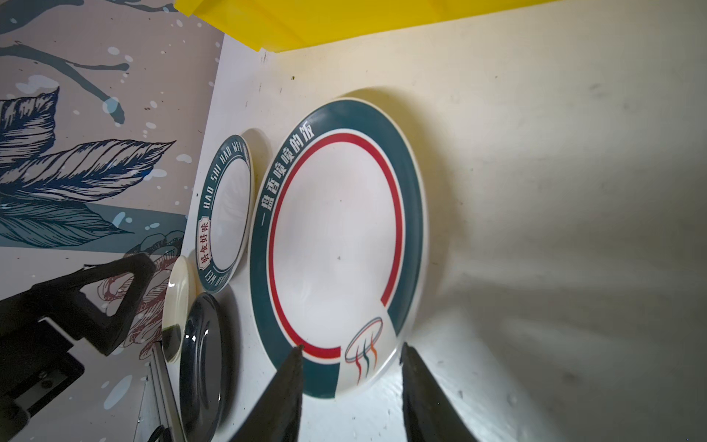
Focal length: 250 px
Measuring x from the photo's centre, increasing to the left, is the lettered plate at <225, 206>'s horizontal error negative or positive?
positive
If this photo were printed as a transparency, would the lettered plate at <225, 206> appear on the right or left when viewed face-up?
left
